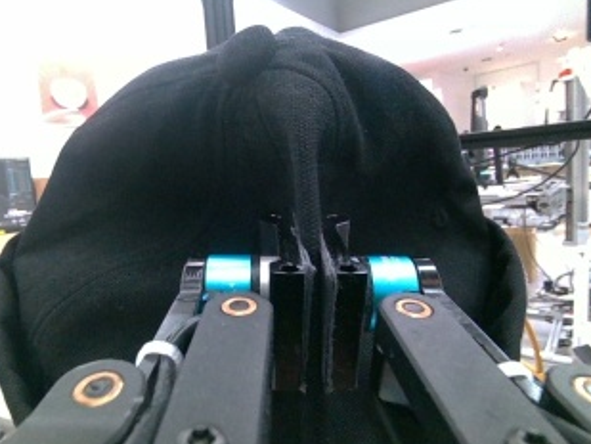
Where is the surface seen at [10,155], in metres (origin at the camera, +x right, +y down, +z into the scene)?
(-1.218, -0.283, 1.668)

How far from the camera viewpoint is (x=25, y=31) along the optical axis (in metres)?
2.905

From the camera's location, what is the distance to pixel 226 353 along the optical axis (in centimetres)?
6.1

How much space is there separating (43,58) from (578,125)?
3.449 metres

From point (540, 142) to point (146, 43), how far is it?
3679 mm

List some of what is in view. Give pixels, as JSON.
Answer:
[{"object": "cap", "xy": [255, 186]}]

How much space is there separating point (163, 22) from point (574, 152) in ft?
11.477

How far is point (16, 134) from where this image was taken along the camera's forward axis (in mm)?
2847

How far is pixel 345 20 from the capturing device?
4.943 meters

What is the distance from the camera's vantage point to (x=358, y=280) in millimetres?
87

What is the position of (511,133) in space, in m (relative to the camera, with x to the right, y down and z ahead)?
(0.496, -0.206, 1.002)

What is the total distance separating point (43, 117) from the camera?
9.871 ft

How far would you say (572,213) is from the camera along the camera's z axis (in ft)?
6.865

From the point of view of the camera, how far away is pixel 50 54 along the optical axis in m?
3.060

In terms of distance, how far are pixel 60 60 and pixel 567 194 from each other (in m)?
3.516
